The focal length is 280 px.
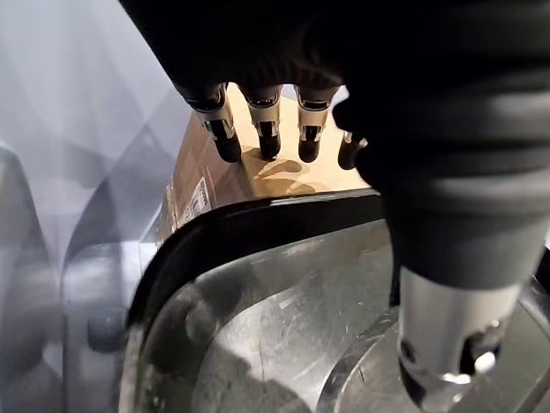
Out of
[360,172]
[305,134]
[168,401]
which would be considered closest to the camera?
[360,172]

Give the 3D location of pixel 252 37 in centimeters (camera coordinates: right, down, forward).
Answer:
(-0.6, -4.5, 7.7)

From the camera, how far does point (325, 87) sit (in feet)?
0.335

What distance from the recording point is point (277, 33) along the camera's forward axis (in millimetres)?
73

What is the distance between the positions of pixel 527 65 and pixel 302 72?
2.23 inches

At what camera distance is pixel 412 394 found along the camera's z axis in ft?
0.267

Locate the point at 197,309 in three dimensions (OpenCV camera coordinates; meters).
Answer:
(-0.037, 0.049, 0.131)

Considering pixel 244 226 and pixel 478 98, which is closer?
pixel 478 98

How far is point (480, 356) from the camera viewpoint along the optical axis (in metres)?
0.068

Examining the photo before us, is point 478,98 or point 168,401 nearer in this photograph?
point 478,98

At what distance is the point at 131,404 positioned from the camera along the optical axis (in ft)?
0.276

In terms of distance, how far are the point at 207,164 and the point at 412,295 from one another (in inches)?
7.09

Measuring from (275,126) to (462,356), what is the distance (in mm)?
143

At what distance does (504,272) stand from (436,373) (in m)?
0.036

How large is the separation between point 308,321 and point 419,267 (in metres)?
0.098

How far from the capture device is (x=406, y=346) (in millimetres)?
77

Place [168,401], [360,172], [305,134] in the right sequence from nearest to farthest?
[360,172]
[168,401]
[305,134]

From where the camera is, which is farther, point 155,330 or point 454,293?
point 155,330

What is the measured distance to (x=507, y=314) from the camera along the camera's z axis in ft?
0.207

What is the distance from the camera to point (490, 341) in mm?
66

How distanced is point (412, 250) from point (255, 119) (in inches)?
5.06

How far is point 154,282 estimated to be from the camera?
0.337 feet

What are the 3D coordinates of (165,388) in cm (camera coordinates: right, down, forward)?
(-4.5, 7.4, 11.0)
